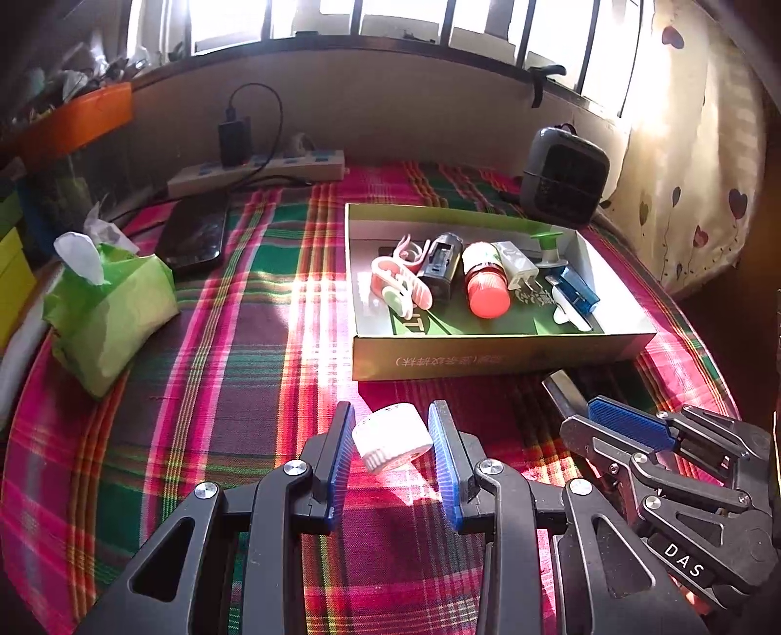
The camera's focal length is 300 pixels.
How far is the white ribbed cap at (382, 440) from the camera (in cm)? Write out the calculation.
True span ~ 2.7 cm
Opposite edges: (358, 452), (423, 422)
Apparent span = sqrt((423 - 358)**2 + (452 - 422)**2) = 72 px
Distance from the camera = focal length * true span / apparent span = 300 * 2.7 / 72 = 11.2 cm
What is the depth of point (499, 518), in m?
0.058
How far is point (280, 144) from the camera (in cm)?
34.8
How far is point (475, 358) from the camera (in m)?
0.154
